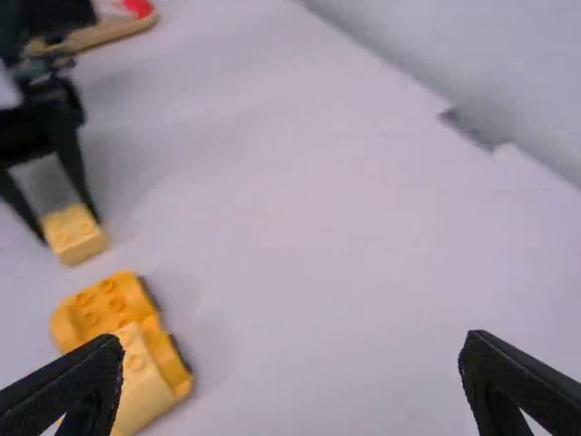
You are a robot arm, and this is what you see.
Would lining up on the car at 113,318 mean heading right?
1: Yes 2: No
2

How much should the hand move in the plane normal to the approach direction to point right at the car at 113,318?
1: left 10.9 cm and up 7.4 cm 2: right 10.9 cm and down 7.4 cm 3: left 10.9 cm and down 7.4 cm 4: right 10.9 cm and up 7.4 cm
3

